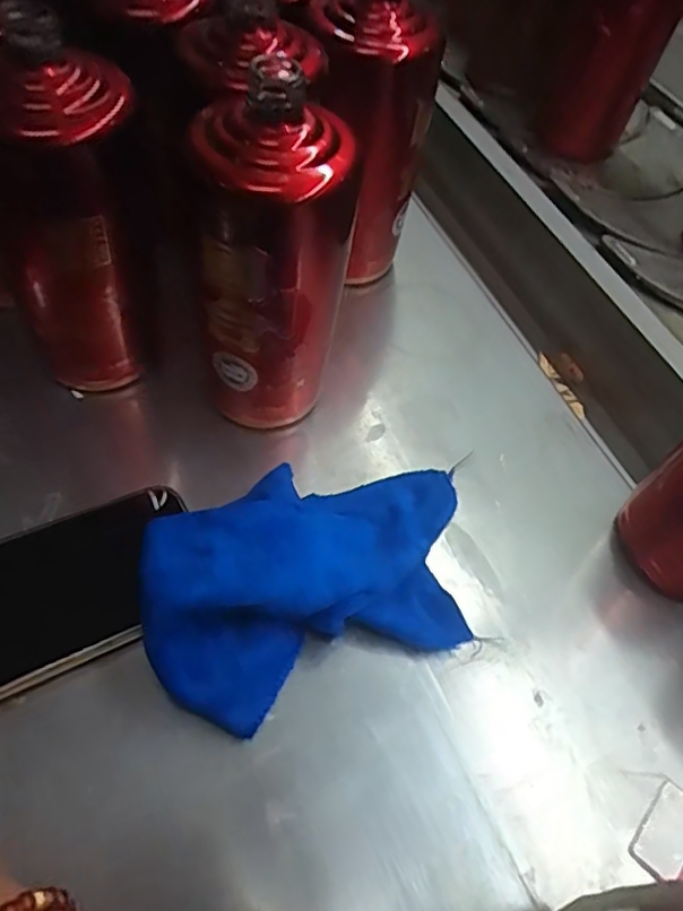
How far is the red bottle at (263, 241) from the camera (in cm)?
35.0
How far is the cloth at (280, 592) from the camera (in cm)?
34.4
